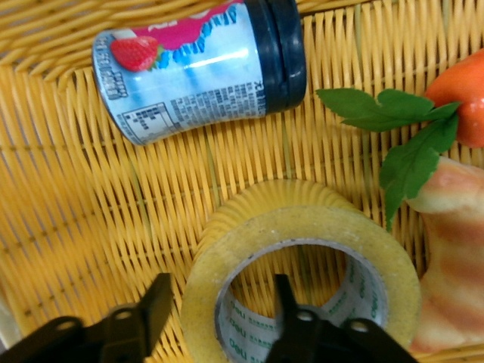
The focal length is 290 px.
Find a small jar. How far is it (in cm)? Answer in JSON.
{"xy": [229, 62], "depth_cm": 10.7}
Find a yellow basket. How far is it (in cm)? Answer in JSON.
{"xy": [85, 193], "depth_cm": 16.7}
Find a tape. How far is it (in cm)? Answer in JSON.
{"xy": [277, 215], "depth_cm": 12.2}
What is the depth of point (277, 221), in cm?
12.2
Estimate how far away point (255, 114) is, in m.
0.126
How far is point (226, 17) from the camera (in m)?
0.107
